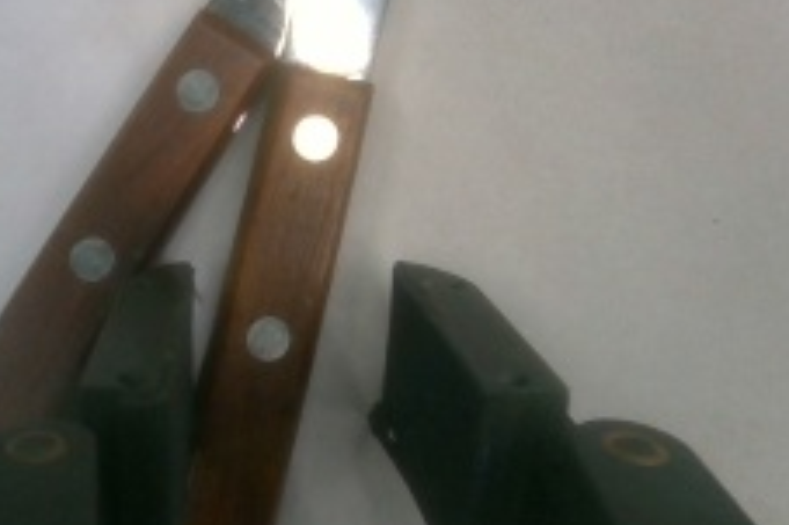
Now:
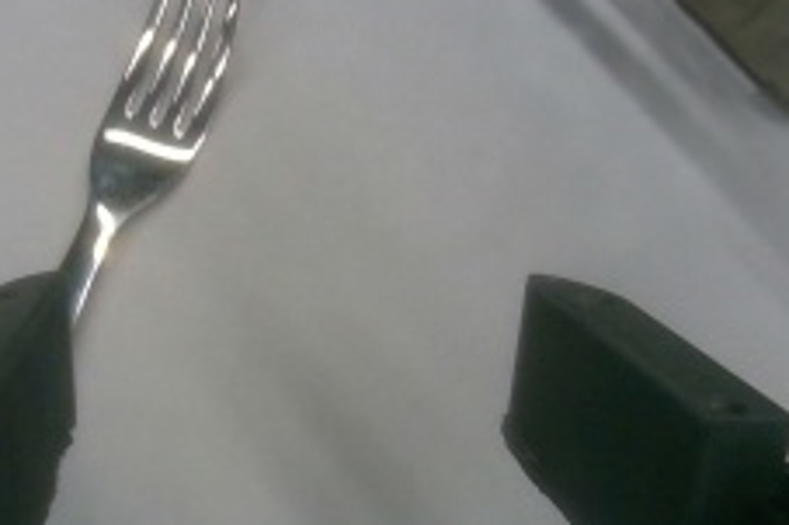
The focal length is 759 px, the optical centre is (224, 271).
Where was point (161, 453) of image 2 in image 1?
[395, 198]
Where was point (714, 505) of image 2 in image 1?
on the gripper
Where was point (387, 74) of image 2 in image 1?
out of view
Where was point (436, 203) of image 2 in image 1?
out of view
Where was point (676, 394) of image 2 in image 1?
on the gripper
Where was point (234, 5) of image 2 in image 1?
out of view
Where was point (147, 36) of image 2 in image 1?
out of view
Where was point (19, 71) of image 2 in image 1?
out of view
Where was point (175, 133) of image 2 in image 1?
out of view
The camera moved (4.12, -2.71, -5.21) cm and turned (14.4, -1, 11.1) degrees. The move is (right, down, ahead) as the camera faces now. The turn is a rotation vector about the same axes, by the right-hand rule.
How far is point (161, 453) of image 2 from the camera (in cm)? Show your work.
Same point in image 1: (395, 198)
Lens distortion: small
With the camera's turn undone = (395, 198) rotated by (-14.4, 1, -11.1) degrees = (411, 355)
Shift in x = 411 - 161 = 250 px
Pixels from centre = 411 - 224 = 187 px
Depth = (focal length * move right - pixels from centre * move ahead) / shift = (759 * 4.12 - 187 * (-5.21)) / 250 = (3127.08 - (-974.27)) / 250 = 4101.35 / 250 = 16.4 cm
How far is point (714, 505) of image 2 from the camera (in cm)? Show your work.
Same point in image 1: it moves with the camera, so can't triangulate
Depth by eye ~ 6.8 cm
